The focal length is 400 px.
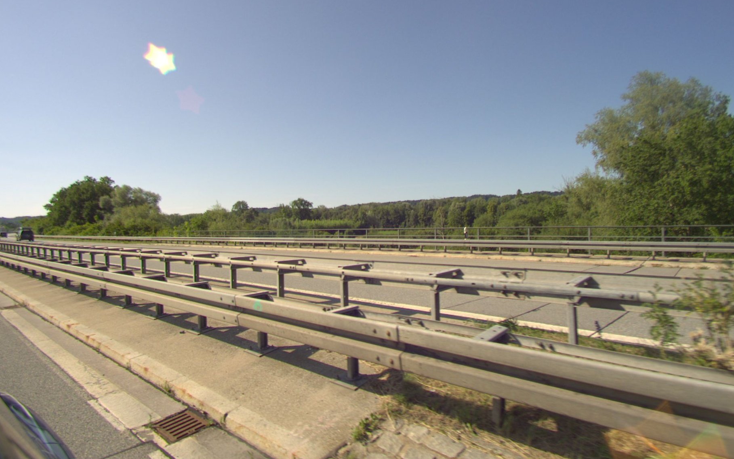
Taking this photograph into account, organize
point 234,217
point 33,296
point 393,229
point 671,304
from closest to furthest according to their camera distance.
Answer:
point 671,304 → point 33,296 → point 393,229 → point 234,217

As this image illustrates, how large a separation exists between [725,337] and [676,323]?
0.28 m

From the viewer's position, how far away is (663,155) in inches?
838

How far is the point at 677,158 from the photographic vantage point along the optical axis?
21.4m

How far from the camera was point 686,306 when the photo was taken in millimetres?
3223

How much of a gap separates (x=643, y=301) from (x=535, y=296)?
33.7 inches

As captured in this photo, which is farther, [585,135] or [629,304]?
[585,135]

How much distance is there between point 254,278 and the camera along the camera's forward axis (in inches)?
390

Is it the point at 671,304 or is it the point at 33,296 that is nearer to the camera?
the point at 671,304

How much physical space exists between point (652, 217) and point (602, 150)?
40.7 feet

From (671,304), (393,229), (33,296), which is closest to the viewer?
(671,304)

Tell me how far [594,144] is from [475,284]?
37.4m

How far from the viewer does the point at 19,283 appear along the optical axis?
1093cm

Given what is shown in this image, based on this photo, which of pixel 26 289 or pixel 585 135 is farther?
pixel 585 135

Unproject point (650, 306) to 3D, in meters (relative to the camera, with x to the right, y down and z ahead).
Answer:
(2.33, 0.62, 3.40)

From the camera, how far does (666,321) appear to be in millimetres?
2728

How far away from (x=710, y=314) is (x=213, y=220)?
2049 inches

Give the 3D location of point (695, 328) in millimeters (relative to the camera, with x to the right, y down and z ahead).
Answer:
(1967, 578, 2478)

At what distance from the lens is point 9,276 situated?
12.9 metres

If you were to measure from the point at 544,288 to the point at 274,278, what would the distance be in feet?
25.1

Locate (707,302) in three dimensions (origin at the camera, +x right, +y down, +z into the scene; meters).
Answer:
(2.27, 0.47, 2.75)

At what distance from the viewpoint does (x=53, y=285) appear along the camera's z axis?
9.99m

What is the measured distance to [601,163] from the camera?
3763 centimetres
